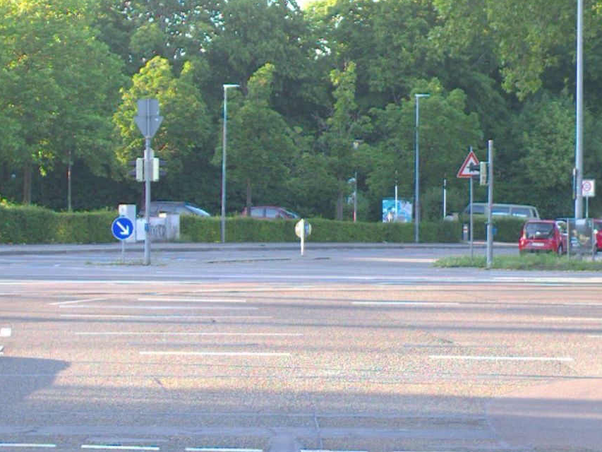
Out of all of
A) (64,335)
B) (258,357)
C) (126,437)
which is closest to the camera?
(126,437)

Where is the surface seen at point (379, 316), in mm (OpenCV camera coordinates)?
(1026, 1170, 31532)

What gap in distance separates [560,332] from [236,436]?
12.8m

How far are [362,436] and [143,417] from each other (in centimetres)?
198

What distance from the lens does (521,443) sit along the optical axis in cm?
1691

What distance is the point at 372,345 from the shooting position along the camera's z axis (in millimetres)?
26822

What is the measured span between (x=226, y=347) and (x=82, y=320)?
4680mm

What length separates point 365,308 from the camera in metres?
33.1

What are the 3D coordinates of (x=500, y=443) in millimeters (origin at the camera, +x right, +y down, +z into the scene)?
(1407, 1516, 16980)

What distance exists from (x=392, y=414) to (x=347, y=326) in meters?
10.8

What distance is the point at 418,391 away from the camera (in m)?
21.1

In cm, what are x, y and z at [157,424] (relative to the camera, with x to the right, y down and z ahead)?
(-104, 143, 1755)

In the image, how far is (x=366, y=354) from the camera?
25.3 m

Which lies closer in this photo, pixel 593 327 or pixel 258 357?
pixel 258 357

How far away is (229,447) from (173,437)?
520 mm

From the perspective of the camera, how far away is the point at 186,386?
21.1m

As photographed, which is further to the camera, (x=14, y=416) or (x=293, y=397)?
(x=293, y=397)

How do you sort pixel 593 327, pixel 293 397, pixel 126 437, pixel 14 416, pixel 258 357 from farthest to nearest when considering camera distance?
pixel 593 327 → pixel 258 357 → pixel 293 397 → pixel 14 416 → pixel 126 437

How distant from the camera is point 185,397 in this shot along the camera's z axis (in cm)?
1976

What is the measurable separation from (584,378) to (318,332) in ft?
17.4

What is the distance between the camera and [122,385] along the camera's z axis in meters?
21.2

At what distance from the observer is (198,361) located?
942 inches

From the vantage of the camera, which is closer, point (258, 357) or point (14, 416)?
point (14, 416)
